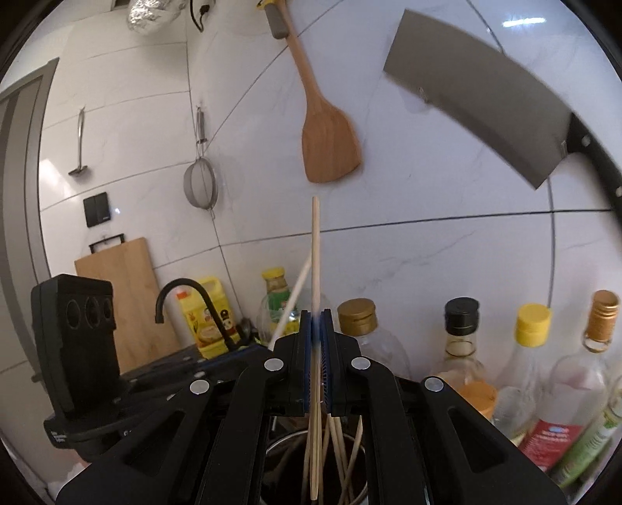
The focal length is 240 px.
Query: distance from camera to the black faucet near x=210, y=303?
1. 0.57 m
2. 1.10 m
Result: 1.
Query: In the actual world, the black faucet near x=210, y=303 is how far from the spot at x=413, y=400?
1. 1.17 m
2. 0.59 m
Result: 2.
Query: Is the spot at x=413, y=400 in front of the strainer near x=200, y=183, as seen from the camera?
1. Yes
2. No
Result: 1.
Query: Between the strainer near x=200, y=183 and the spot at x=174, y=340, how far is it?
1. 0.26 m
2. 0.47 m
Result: 2.
